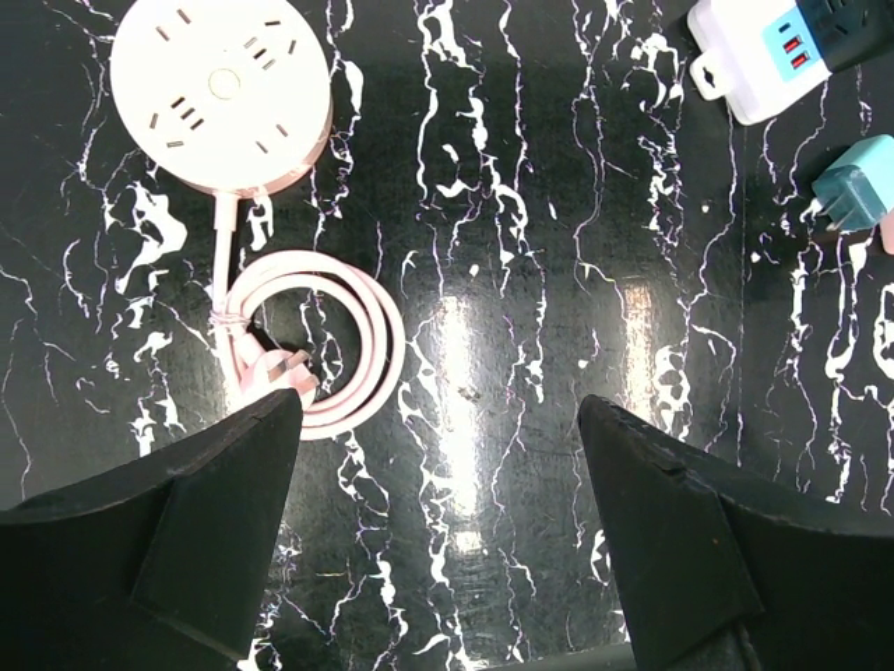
What's the horizontal direction, as seen in this image, that the white charger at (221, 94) should be moved to line up with the gripper?
right

Where the teal plug is the reference, is the white charger right or left of it in the photo?
left

